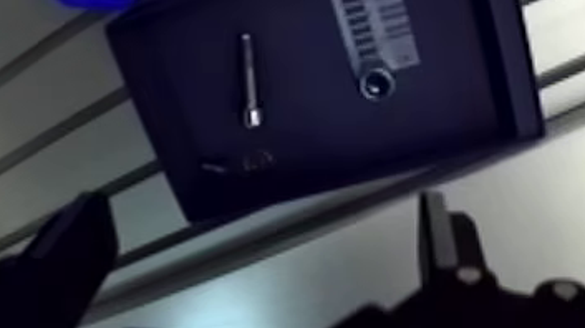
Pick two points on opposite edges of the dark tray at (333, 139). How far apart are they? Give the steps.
Real size: about 20.9 cm
Opposite edges: (139, 115), (520, 19)
Size in pixels = sqrt((520 - 139)^2 + (115 - 19)^2) = 393 px
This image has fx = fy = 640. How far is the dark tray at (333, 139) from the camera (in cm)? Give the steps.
Distance from the camera = focal length * real size / size in pixels = 640 * 20.9 / 393 = 34.0 cm
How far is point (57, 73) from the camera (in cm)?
35.0
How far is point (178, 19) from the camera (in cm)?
33.3
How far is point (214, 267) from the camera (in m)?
0.401
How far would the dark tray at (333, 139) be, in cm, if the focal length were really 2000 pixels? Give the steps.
Distance from the camera = focal length * real size / size in pixels = 2000 * 20.9 / 393 = 106.4 cm
